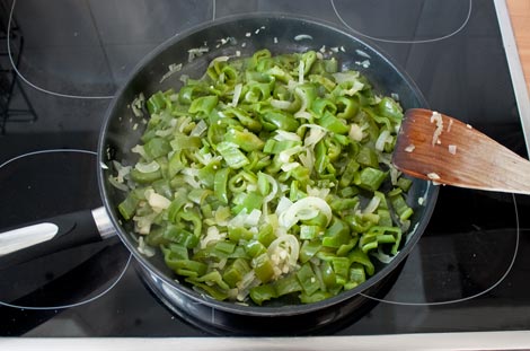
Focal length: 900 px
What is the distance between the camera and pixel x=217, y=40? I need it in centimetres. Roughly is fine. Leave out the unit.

78

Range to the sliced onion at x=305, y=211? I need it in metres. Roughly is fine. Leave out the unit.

0.69

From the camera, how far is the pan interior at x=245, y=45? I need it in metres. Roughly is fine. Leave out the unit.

0.79

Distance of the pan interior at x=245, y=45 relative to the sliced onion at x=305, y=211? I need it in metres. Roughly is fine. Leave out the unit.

0.18

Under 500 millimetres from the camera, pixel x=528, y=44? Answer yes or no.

no

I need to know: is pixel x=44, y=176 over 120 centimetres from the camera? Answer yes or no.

no

